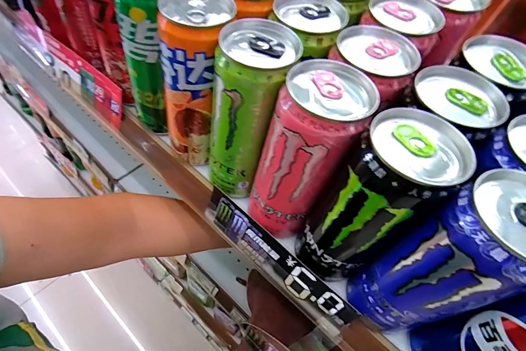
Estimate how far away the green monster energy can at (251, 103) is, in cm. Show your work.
Edges: (276, 22), (213, 185)
Real size ≈ 14.4 cm
Size in the image = sqrt((276 - 213)^2 + (185 - 22)^2) = 175 px
Focal length ≈ 310 px
Depth = focal length * real size / size in the image = 310 * 14.4 / 175 = 25.5 cm
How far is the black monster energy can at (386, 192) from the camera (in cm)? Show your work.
Edges: (297, 256), (452, 125)
Real size ≈ 14.1 cm
Size in the image = sqrt((452 - 297)^2 + (256 - 125)^2) = 203 px
Depth = focal length * real size / size in the image = 310 * 14.1 / 203 = 21.5 cm
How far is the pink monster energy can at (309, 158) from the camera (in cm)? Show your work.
Edges: (351, 65), (251, 216)
Real size ≈ 13.7 cm
Size in the image = sqrt((351 - 251)^2 + (216 - 65)^2) = 181 px
Depth = focal length * real size / size in the image = 310 * 13.7 / 181 = 23.5 cm
